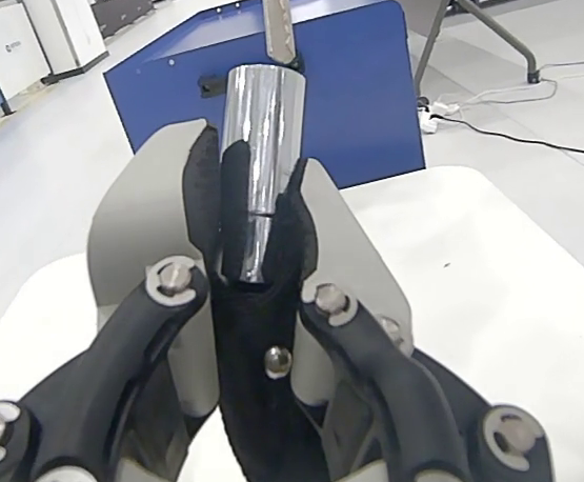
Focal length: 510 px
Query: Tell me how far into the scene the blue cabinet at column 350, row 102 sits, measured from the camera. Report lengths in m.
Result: 0.652
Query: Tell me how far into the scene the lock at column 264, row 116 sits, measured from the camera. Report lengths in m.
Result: 0.113
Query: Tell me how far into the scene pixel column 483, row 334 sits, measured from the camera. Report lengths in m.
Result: 0.407
